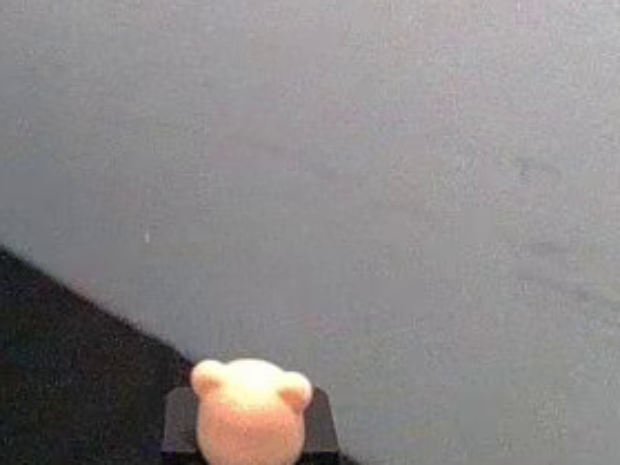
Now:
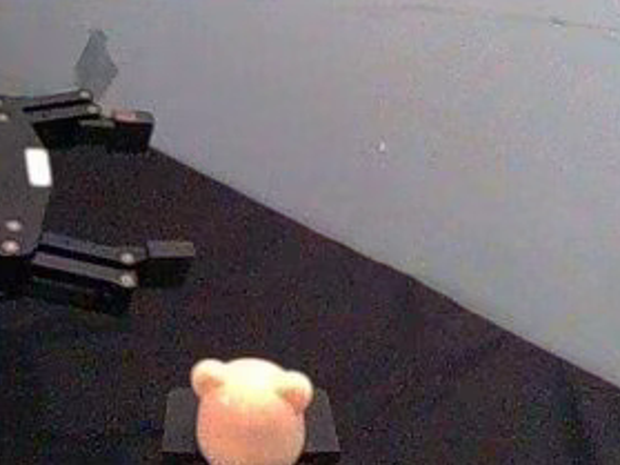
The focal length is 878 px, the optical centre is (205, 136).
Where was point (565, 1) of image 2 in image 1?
[269, 129]
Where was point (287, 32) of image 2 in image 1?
[72, 133]
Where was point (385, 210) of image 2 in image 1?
[152, 289]
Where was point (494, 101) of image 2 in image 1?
[225, 204]
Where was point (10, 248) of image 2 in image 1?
out of view
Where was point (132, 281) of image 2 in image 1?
out of view
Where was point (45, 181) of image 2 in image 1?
out of view
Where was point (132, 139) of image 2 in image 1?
out of view
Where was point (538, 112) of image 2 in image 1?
[256, 216]
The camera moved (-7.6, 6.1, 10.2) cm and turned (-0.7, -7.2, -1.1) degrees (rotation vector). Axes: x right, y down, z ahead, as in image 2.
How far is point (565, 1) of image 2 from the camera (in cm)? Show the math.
In image 1: (269, 129)
Lens distortion: small
With the camera's turn undone = (269, 129) rotated by (0.7, 7.2, 1.1) degrees = (382, 120)
Shift in x = 382 - 565 = -183 px
Pixels from centre = 382 - 205 = 177 px
Depth = (focal length × move right - pixels from centre × move ahead) / shift = (878 × (-7.6) - 177 × 10.2) / (-183) = (-6672.8 - 1805.4) / (-183) = -8478.2 / (-183) = 46.3 cm
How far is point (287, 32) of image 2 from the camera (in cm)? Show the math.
In image 1: (72, 133)
Lens distortion: small
With the camera's turn undone = (72, 133) rotated by (0.7, 7.2, 1.1) degrees = (183, 121)
Shift in x = 183 - 287 = -104 px
Pixels from centre = 183 - 205 = -22 px
Depth = (focal length × move right - pixels from centre × move ahead) / shift = (878 × (-7.6) - (-22) × 10.2) / (-104) = (-6672.8 - (-224.4)) / (-104) = -6448.4 / (-104) = 62.0 cm
